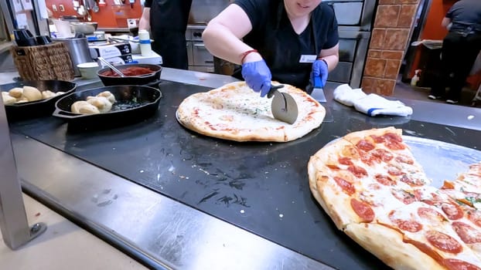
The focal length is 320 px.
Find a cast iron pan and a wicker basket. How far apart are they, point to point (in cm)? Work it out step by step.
Cast iron pan: at (120, 110), depth: about 92.1 cm
Wicker basket: at (43, 62), depth: about 118.2 cm
Offset across the image: about 43.5 cm
Depth offset = 118.2 - 92.1 = 26.1 cm
Straight-line distance = sqrt(offset across the image^2 + depth offset^2) = sqrt(43.5^2 + 26.1^2) = 50.7 cm
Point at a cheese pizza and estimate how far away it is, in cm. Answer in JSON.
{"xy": [247, 114], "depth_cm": 103.8}
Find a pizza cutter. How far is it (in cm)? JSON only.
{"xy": [282, 105], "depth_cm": 97.8}
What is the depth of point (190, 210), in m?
0.621
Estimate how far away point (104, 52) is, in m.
1.462
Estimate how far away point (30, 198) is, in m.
0.647
